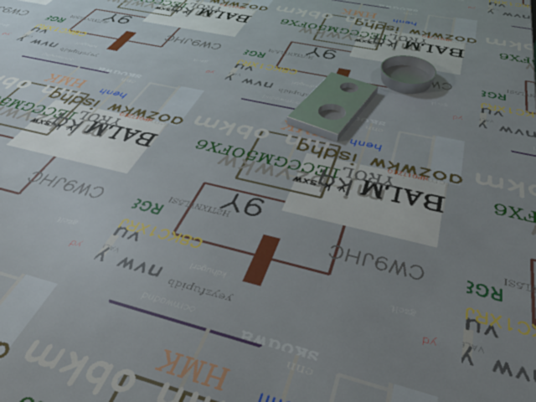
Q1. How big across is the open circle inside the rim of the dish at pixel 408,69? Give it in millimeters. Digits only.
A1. 56

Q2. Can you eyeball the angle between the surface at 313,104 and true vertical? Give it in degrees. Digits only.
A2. 90

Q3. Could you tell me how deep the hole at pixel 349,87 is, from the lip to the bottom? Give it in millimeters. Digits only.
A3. 6

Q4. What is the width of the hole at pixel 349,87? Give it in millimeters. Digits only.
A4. 19

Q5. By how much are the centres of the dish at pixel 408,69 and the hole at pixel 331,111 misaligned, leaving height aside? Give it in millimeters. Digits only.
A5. 112

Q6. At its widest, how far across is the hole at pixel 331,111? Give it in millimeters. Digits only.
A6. 27

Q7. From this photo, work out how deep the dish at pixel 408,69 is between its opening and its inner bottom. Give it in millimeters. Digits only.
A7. 10

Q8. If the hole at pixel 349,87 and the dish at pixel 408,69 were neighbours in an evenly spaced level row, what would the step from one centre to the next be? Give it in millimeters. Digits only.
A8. 71

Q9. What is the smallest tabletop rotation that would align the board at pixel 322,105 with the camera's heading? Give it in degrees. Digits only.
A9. 30

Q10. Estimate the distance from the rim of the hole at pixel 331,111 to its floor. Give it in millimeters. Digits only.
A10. 7

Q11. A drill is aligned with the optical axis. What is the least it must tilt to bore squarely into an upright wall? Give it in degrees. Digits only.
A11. 44

